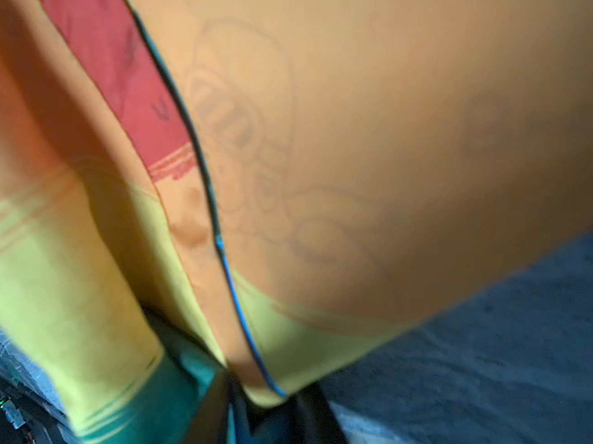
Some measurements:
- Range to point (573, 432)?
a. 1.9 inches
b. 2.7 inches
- b
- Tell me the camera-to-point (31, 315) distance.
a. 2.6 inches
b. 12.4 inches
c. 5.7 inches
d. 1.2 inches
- a
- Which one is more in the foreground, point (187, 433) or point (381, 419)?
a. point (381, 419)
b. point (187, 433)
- b
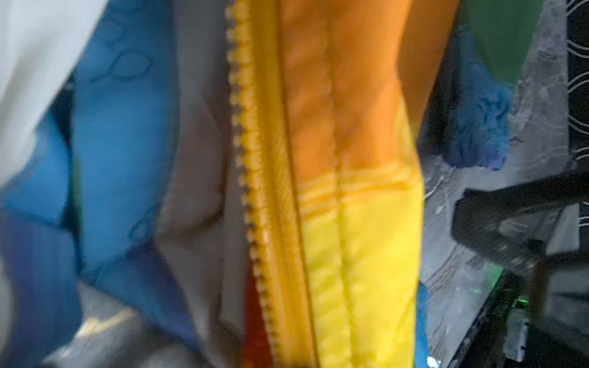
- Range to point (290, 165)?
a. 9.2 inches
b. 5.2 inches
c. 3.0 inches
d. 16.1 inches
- c
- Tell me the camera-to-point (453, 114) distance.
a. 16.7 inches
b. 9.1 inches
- b
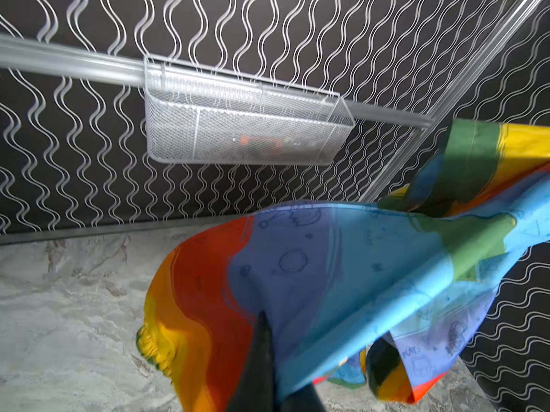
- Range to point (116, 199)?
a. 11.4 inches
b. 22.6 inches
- b
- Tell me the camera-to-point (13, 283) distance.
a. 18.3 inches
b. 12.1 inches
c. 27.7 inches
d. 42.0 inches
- a
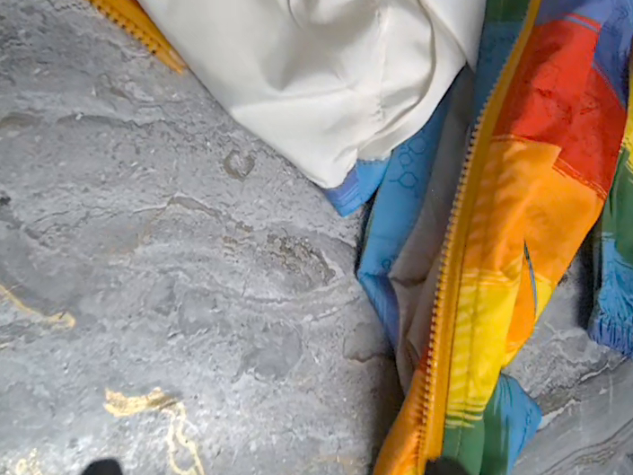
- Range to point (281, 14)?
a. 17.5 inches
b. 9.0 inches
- b
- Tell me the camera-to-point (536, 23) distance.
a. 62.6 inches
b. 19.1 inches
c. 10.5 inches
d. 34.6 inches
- c
